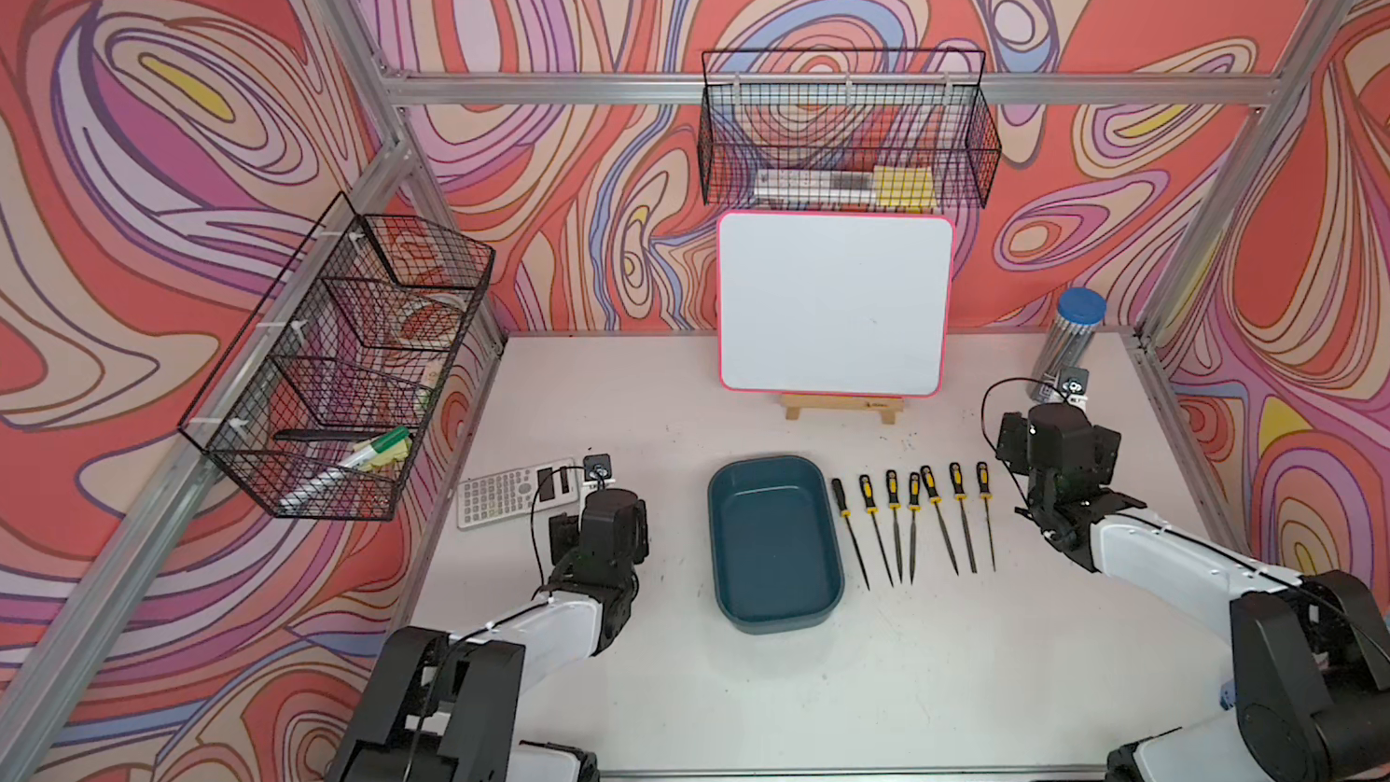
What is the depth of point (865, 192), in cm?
84.2
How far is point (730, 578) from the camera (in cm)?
92.5
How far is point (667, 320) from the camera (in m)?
1.240
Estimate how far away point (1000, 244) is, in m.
1.132
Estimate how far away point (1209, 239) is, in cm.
108.2
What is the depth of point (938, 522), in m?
0.986
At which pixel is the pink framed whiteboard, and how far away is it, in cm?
(810, 302), 102.6 cm
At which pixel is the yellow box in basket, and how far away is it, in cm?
(896, 188), 83.4 cm
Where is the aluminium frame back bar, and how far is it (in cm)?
(1244, 90), 91.2 cm
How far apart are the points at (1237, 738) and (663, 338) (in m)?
0.998
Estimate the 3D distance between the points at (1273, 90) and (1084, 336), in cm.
39.2
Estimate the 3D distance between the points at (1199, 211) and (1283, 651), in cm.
83.3
